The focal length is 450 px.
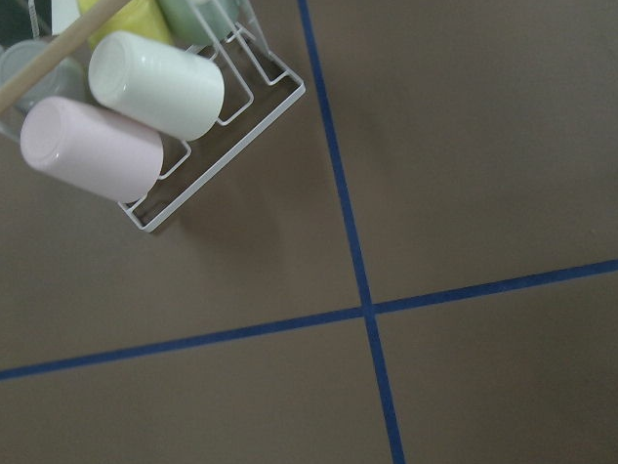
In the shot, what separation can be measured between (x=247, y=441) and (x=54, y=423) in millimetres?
195

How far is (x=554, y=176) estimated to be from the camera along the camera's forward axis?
413 millimetres

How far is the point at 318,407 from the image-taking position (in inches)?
15.77

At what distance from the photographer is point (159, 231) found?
466 millimetres

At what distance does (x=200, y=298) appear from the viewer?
44.2cm

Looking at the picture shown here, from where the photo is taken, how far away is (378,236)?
0.427 metres

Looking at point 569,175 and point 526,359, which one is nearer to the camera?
point 526,359

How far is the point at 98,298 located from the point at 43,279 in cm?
6.8

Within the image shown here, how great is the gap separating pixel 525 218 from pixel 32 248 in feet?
1.635

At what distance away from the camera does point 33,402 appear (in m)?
0.446

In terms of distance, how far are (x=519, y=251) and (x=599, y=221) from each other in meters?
0.074

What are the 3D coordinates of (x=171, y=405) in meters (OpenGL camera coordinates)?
(-0.128, -0.162, -0.423)

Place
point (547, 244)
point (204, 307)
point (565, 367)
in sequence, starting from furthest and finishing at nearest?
point (204, 307) → point (547, 244) → point (565, 367)

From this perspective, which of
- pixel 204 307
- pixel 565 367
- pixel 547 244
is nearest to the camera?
pixel 565 367

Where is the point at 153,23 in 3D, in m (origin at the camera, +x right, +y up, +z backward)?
(-0.123, 0.166, -0.362)

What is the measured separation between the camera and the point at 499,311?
0.394m

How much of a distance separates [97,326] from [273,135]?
262 millimetres

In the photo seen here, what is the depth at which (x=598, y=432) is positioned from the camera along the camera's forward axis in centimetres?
36.0

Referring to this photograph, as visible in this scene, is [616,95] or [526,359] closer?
[526,359]

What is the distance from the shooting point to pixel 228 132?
47.5 cm

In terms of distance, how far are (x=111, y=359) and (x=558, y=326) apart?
411 mm

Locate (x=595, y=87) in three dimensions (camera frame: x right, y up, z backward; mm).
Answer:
(269, 136, -425)
